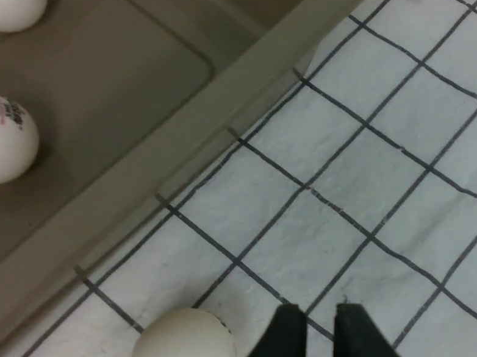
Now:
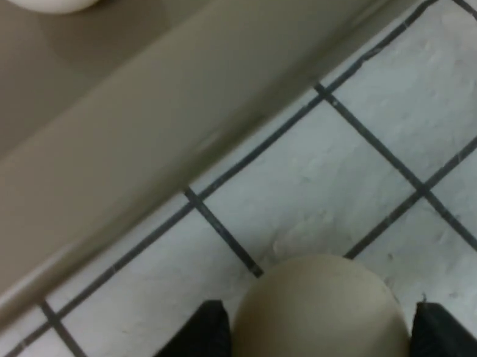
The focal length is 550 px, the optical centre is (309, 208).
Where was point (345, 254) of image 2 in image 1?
[192, 306]
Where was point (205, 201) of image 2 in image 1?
[99, 287]
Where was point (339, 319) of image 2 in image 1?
[178, 338]
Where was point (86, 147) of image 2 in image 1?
[27, 256]
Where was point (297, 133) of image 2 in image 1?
[158, 237]
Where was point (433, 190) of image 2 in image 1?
[242, 260]
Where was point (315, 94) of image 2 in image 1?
[167, 211]
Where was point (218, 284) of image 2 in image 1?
[113, 336]
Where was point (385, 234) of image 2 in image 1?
[215, 291]
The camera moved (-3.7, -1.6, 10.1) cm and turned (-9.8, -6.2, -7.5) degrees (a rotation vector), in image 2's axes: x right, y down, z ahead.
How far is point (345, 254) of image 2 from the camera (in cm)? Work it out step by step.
In image 1: (192, 306)
Lens distortion: small
Corrected for the turn = (192, 306) rotated by (9.8, 6.2, 7.5) degrees = (249, 199)
Shift in x = 249 - 345 = -96 px
Pixels from centre = 249 - 309 = -60 px
Depth = (focal length * move right - pixels from centre * move ahead) / shift = (550 * (-3.7) - (-60) * 10.1) / (-96) = (-2035 - (-606)) / (-96) = -1429 / (-96) = 14.9 cm
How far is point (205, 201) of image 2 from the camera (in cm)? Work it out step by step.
In image 1: (99, 287)
Lens distortion: small
Corrected for the turn = (99, 287) rotated by (9.8, 6.2, 7.5) degrees = (164, 168)
Shift in x = 164 - 205 = -41 px
Pixels from centre = 164 - 309 = -145 px
Depth = (focal length * move right - pixels from centre * move ahead) / shift = (550 * (-3.7) - (-145) * 10.1) / (-41) = (-2035 - (-1464.5)) / (-41) = -570.5 / (-41) = 13.9 cm
